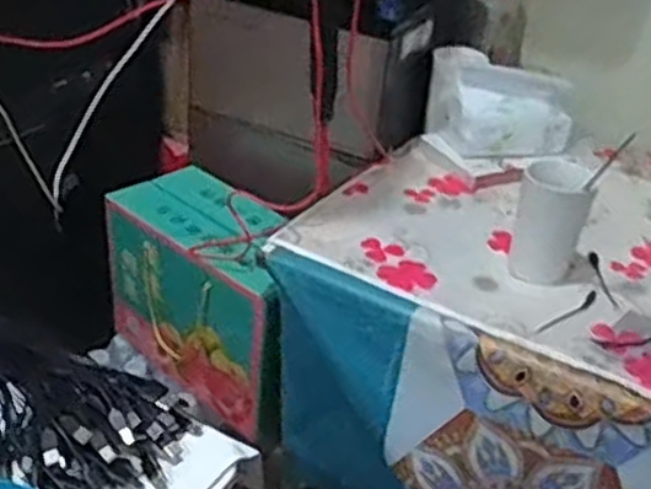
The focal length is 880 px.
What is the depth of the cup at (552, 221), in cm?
98.6
